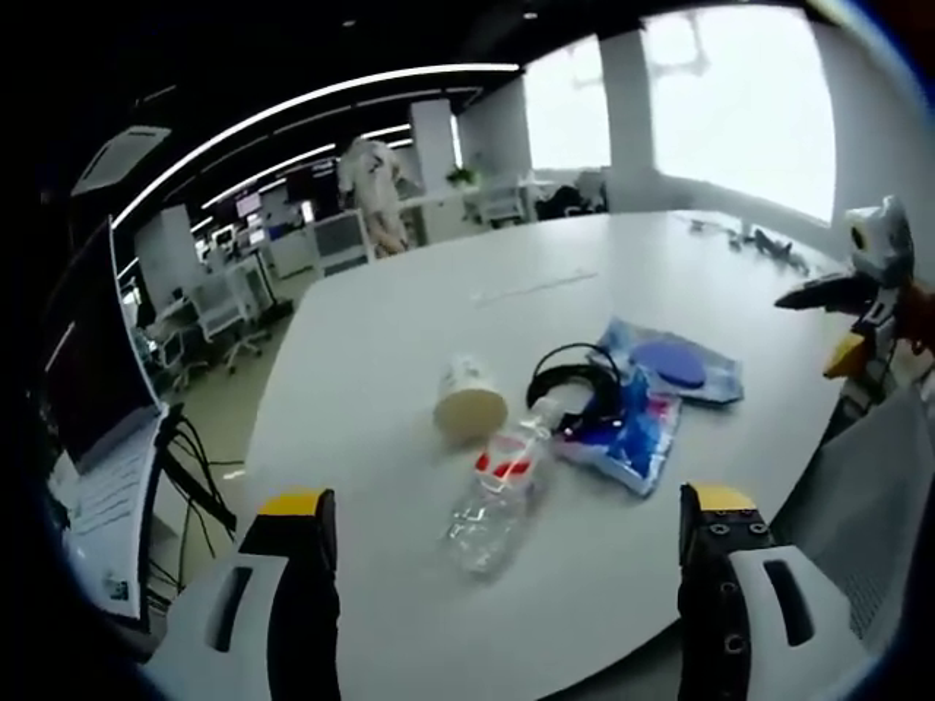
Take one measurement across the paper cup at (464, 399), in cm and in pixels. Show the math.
Physical size ≈ 6.6 cm
Endpoints: (435, 417), (492, 384)
Apparent size = √((492 − 435)² + (417 − 384)²) = 66 px
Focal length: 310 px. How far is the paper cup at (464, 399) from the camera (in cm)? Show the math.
Depth = focal length × physical size / apparent size = 310 × 6.6 / 66 = 31.0 cm
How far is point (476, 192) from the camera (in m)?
3.009
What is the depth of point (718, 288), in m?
0.570
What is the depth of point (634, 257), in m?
0.749
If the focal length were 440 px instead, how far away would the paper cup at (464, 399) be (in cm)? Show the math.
Depth = focal length × physical size / apparent size = 440 × 6.6 / 66 = 44.0 cm
